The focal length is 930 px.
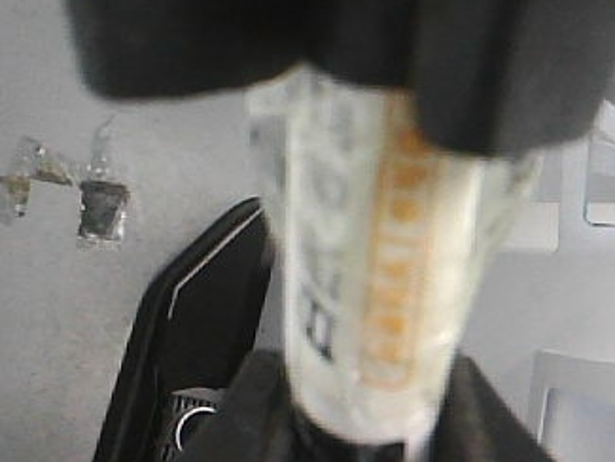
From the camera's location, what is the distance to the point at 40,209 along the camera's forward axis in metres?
1.012

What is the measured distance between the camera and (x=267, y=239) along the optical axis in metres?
0.979

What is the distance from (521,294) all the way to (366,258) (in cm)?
54.6

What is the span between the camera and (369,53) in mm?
69

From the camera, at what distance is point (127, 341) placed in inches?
40.25

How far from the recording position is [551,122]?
6.0 centimetres

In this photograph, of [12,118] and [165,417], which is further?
[12,118]

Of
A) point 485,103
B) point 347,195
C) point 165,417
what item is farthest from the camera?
point 165,417

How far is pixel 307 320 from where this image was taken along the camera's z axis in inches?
3.72

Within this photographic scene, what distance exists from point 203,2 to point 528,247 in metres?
0.578

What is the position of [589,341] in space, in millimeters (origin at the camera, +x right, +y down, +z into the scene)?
(168, 66, 548)

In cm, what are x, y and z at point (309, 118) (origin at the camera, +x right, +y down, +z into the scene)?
(0.0, -1.0, 7.9)

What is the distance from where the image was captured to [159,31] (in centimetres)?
6.5

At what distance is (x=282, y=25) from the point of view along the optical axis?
6.9 cm

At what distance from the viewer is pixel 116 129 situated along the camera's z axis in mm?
1056

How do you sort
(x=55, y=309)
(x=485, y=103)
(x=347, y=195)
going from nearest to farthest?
(x=485, y=103) < (x=347, y=195) < (x=55, y=309)

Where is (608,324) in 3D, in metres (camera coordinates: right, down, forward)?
(0.177, 0.055, 0.538)

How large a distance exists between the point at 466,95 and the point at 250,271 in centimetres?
91.3

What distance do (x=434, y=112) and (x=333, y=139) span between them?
1.9 cm

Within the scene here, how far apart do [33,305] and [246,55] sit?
0.971 metres

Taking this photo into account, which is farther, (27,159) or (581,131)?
(27,159)

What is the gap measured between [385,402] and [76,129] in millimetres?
988

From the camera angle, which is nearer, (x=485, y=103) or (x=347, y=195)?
(x=485, y=103)
